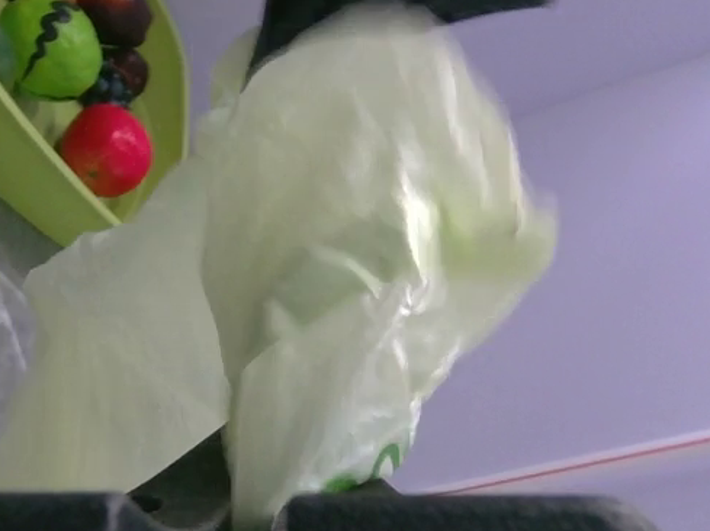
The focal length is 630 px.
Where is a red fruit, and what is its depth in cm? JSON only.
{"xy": [103, 145], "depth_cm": 53.5}
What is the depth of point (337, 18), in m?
0.242
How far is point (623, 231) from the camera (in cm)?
77.0
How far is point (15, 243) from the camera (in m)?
0.481
